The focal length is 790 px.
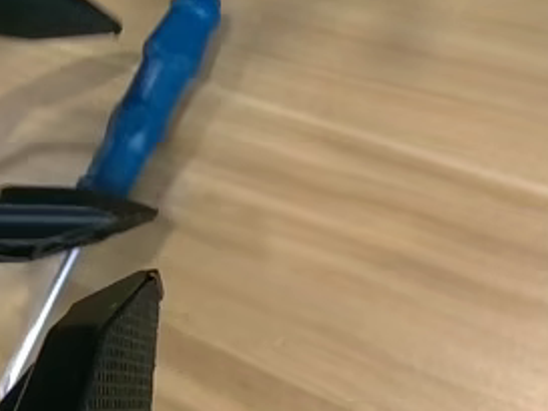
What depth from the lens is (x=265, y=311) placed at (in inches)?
9.73

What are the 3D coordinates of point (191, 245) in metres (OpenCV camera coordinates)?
(-0.027, 0.014, 0.268)

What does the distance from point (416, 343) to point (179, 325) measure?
0.078 meters

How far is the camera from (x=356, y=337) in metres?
0.234

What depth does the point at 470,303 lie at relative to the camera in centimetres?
22.6

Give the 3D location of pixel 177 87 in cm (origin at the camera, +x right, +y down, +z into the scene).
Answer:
(-3.3, -4.1, 28.2)

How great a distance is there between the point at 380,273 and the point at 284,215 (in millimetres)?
39

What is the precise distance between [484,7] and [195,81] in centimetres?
10.6

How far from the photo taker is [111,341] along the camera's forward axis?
105 mm

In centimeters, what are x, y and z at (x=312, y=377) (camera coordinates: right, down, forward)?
(1.2, 5.1, 23.3)

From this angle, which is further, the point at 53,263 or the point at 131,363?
the point at 53,263

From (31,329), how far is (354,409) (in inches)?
4.71

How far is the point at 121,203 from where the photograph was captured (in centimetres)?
26.0

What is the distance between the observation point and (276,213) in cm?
26.0

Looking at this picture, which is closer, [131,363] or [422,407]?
[131,363]

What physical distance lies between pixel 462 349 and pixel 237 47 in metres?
0.139

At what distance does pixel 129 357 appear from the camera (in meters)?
0.111

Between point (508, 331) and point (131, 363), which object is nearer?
point (131, 363)

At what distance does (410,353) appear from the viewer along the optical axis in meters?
0.226

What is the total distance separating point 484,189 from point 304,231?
58mm

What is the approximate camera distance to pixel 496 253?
0.229 metres
